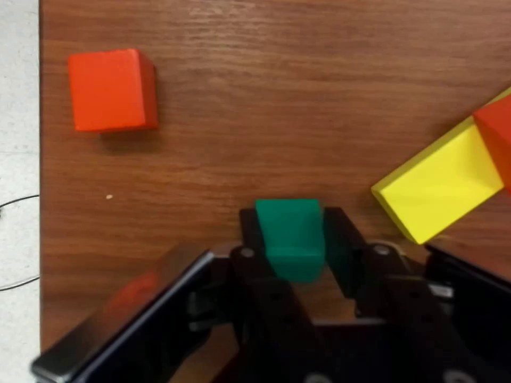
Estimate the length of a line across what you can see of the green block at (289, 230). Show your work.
Physical size: about 3.7 cm
Opposite edges: (288, 199), (292, 281)
Apparent size = sqrt((292 - 288)^2 + (281 - 199)^2) = 82 px
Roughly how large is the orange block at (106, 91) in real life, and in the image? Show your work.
Physical size: about 3.4 cm
Opposite edges: (71, 94), (155, 87)
Apparent size = sqrt((155 - 71)^2 + (94 - 87)^2) = 84 px
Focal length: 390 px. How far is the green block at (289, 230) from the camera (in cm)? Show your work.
Distance = focal length * physical size / apparent size = 390 * 3.7 / 82 = 17.6 cm
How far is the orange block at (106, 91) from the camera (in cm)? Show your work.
Distance = focal length * physical size / apparent size = 390 * 3.4 / 84 = 15.8 cm
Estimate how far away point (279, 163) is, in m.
0.186
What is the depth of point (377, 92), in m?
0.179
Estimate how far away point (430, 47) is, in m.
0.175
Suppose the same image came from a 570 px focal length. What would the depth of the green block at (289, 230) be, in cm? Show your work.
Distance = focal length * physical size / apparent size = 570 * 3.7 / 82 = 25.7 cm
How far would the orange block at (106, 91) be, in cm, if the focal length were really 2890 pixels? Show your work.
Distance = focal length * physical size / apparent size = 2890 * 3.4 / 84 = 117.0 cm
